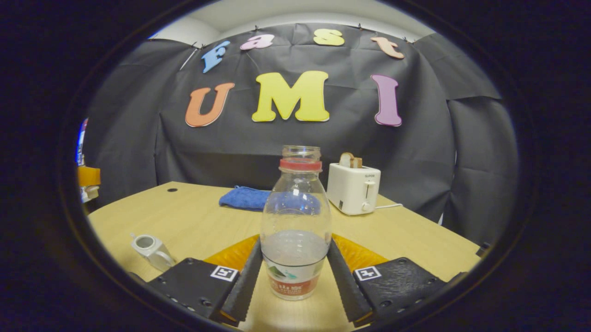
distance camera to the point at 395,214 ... 41 cm
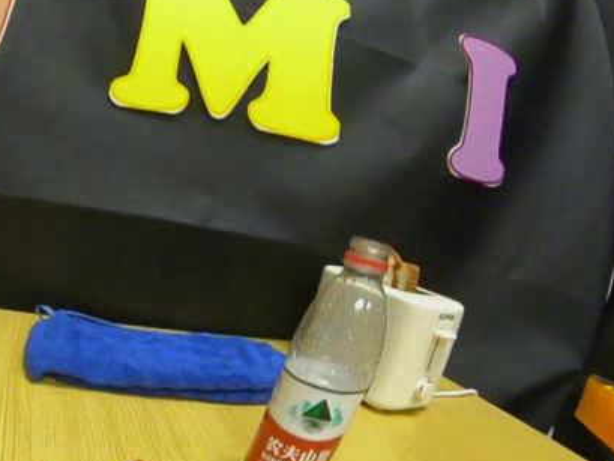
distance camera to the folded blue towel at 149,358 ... 46 cm
